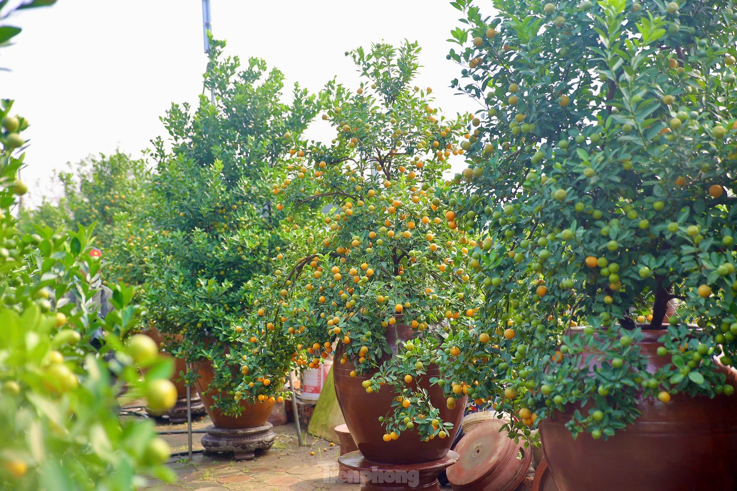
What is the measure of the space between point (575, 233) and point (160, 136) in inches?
180

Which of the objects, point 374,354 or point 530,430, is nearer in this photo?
point 530,430

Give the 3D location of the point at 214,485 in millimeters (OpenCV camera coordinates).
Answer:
(-1179, 1840, 4184)

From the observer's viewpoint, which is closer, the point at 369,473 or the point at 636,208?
the point at 636,208

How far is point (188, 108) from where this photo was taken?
5.29 metres

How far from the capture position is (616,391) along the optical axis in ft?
5.43

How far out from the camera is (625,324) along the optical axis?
1.99m

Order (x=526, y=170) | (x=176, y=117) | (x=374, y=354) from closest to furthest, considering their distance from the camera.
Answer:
1. (x=526, y=170)
2. (x=374, y=354)
3. (x=176, y=117)

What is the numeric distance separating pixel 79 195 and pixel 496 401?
8.56 metres

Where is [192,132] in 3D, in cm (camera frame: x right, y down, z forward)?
(-171, -110, 530)

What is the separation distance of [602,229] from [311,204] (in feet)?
10.6

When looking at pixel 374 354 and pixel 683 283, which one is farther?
pixel 374 354

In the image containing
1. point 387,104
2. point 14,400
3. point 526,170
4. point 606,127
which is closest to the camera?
point 14,400

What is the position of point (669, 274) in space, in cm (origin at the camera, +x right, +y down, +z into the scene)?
(102, 10, 185)

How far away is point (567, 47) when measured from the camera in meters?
1.92

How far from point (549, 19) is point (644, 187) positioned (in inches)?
27.1

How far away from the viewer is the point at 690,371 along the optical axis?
1.61 m

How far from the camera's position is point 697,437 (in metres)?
1.67

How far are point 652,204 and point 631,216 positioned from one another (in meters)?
0.11

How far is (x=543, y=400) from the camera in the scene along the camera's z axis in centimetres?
181

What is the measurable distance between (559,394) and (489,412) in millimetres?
2673

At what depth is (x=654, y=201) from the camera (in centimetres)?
174

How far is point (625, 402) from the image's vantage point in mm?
1642
